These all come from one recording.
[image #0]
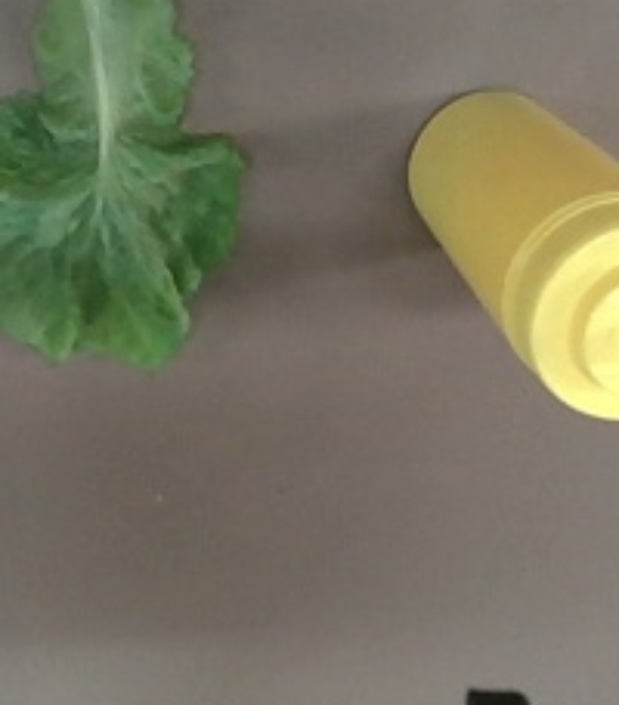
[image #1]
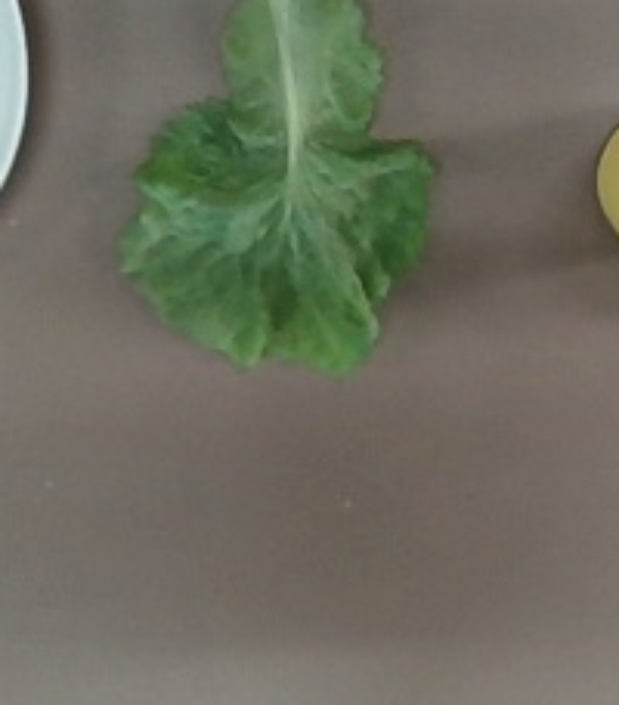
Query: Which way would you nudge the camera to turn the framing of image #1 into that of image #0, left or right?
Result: right
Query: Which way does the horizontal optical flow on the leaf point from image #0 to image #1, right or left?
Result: right
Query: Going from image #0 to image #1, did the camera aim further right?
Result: no
